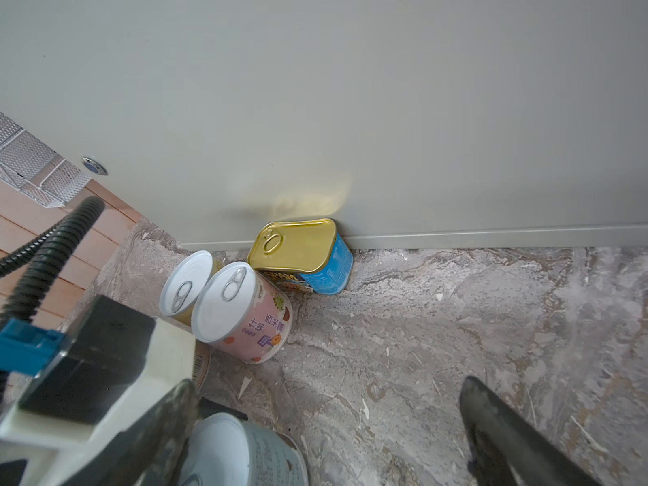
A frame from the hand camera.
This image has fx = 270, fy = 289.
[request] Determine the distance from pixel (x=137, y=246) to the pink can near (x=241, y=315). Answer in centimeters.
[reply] The distance is about 49.4 centimeters.
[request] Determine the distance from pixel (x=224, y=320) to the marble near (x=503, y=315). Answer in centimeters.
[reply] The distance is about 21.8 centimeters.
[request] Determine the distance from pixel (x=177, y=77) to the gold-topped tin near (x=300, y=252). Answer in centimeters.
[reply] The distance is about 15.4 centimeters.
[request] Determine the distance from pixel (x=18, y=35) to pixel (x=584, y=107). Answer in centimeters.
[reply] The distance is about 35.7 centimeters.
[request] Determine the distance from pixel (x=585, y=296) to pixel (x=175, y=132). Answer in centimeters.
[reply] The distance is about 32.1 centimeters.
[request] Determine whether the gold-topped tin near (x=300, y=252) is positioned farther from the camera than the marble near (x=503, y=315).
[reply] Yes.
